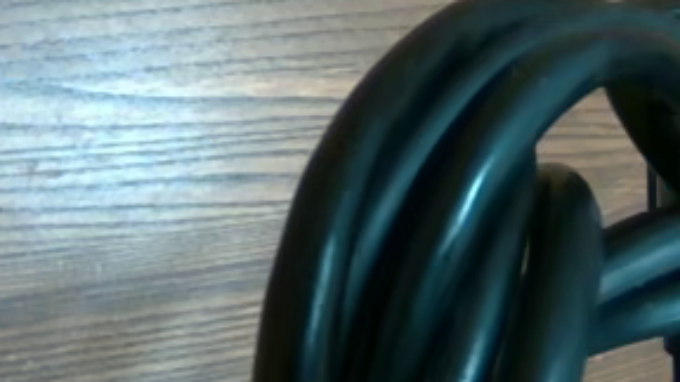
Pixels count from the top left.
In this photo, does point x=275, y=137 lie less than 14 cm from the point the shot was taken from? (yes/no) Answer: No
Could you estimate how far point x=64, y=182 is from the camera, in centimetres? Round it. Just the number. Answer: 27
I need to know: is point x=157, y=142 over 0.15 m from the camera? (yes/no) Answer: Yes
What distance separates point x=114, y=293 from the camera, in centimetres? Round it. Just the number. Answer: 28
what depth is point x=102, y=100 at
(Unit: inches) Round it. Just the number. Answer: 11
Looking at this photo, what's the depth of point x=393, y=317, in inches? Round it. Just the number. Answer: 3
